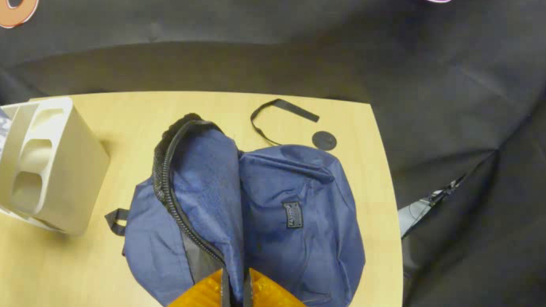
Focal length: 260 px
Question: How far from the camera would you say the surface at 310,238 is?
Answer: 386 millimeters

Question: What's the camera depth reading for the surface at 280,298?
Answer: 105 millimeters

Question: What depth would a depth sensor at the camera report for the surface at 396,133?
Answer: 648 millimeters

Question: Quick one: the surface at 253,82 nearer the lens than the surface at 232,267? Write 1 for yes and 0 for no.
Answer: 0

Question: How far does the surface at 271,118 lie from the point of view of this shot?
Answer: 601 millimeters

